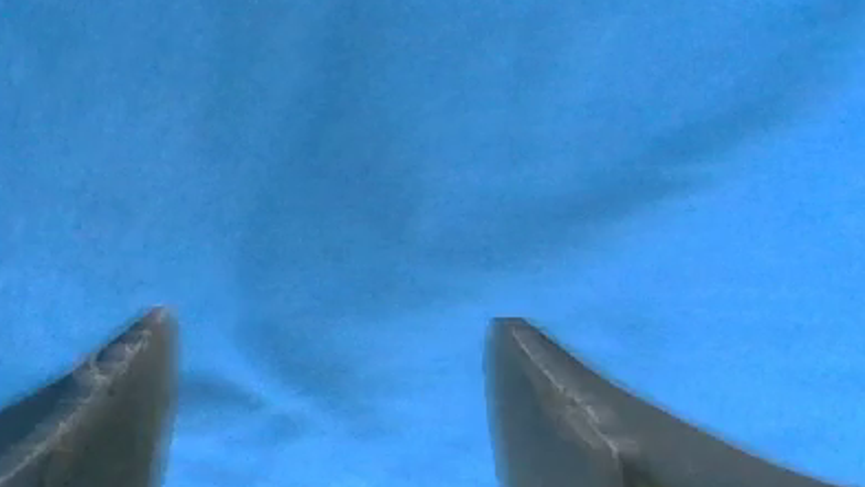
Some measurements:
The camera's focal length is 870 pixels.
I need the distance between the fingertips and the blue fabric at (346, 31).
6.1 centimetres.
